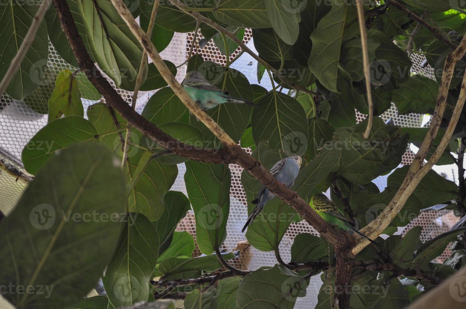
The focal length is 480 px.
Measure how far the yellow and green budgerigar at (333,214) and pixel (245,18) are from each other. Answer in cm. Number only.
38.3
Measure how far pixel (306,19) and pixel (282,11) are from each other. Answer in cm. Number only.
13.6
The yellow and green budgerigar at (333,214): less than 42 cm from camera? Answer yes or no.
No
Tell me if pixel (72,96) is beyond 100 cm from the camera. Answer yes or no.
No
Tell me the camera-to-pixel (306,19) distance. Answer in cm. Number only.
84.6
